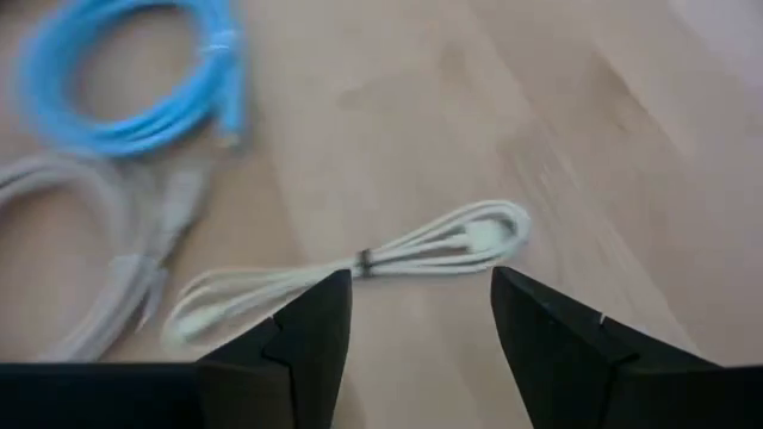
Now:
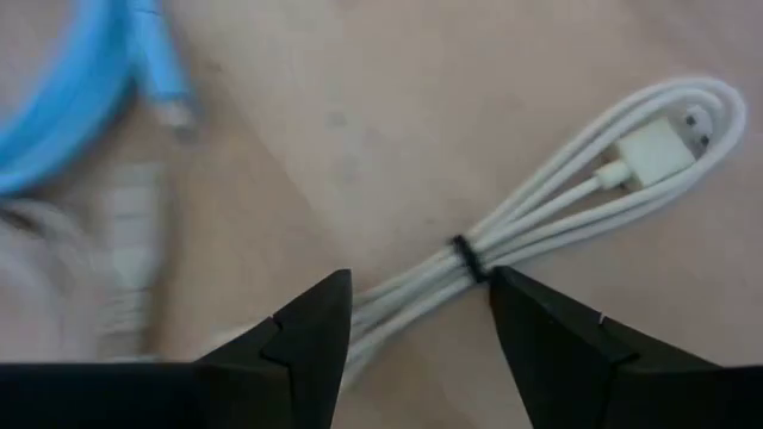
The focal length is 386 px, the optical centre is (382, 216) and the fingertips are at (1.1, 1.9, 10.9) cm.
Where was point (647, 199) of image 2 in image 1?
[472, 259]
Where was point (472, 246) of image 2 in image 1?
[371, 257]
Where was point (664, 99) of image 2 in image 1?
[491, 210]
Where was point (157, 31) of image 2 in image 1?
[237, 91]
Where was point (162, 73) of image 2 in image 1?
[232, 114]
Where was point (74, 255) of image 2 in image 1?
[146, 199]
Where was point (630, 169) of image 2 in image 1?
[468, 241]
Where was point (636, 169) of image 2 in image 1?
[471, 242]
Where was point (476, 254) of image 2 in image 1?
[371, 262]
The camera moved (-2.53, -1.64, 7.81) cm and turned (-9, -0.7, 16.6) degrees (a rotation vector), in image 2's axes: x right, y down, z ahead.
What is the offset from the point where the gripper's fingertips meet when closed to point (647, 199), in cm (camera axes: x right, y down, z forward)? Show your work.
Same point in image 1: (472, 259)
Lens distortion: small
With the camera's turn undone = (472, 259) rotated by (9, 0.7, -16.6) degrees = (477, 171)
Disparity in x = 477 - 647 = -170 px
Pixels from centre = 477 - 382 = 95 px
Depth = (focal length * move right - pixels from centre * move ahead) / disparity = (386 * (-2.53) - 95 * 7.81) / (-170) = (-976.58 - 741.95) / (-170) = -1718.53 / (-170) = 10.1 cm
Right of the camera = (x - centre x) * depth / focal length = (647 - 382) * 10.1 / 386 = 6.9 cm
Down from the camera = (y - centre y) * depth / focal length = (199 - 216) * 10.1 / 386 = -0.4 cm
Offset = (right, down, depth) - fingertips = (6.9, -0.4, 10.1) - (1.1, 1.9, 10.9) = (5.8, -2.3, -0.8) cm
Between the fingers? no
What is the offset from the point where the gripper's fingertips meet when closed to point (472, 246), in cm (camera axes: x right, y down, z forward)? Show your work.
Same point in image 1: (371, 257)
Lens distortion: small
With the camera's turn undone = (371, 257) rotated by (9, 0.7, -16.6) degrees = (379, 198)
Disparity in x = 379 - 472 = -93 px
Pixels from centre = 379 - 382 = -3 px
Depth = (focal length * move right - pixels from centre * move ahead) / disparity = (386 * (-2.53) - (-3) * 7.81) / (-93) = (-976.58 - (-23.43)) / (-93) = -953.15 / (-93) = 10.2 cm
Right of the camera = (x - centre x) * depth / focal length = (472 - 382) * 10.2 / 386 = 2.4 cm
Down from the camera = (y - centre y) * depth / focal length = (246 - 216) * 10.2 / 386 = 0.8 cm
Offset = (right, down, depth) - fingertips = (2.4, 0.8, 10.2) - (1.1, 1.9, 10.9) = (1.3, -1.1, -0.7) cm
Between the fingers? maybe
